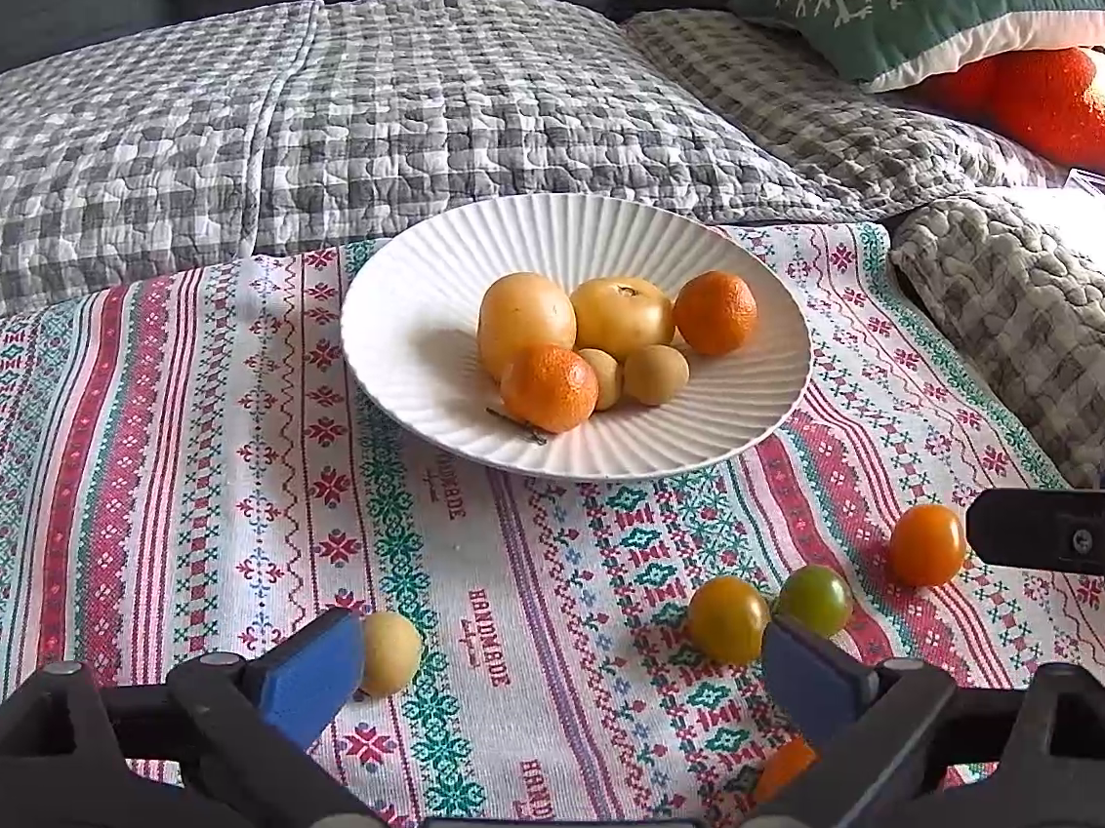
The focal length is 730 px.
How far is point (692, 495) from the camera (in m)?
0.298
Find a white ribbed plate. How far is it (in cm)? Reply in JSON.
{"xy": [410, 335], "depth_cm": 32.3}
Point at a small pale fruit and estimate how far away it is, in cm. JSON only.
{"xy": [392, 651], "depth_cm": 22.6}
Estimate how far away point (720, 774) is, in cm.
21.6
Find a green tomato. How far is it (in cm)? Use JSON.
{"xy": [815, 600], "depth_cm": 24.6}
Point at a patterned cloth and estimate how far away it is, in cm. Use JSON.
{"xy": [98, 491], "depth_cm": 26.9}
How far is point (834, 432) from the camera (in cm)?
31.9
